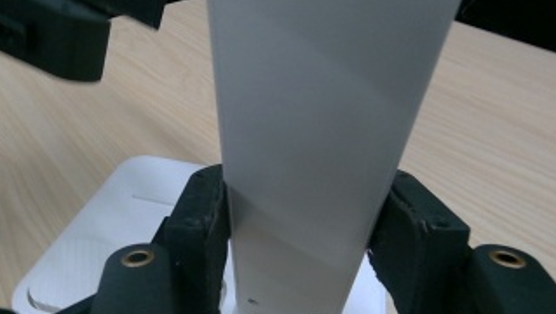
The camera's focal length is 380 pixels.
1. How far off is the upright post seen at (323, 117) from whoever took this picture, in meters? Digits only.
0.066
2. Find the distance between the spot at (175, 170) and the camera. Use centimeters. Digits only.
24.6
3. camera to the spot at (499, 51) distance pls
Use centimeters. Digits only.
44.1
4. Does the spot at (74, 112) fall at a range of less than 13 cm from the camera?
No.
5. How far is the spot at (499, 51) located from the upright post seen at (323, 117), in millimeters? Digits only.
461
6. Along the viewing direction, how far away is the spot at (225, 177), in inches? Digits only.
3.2
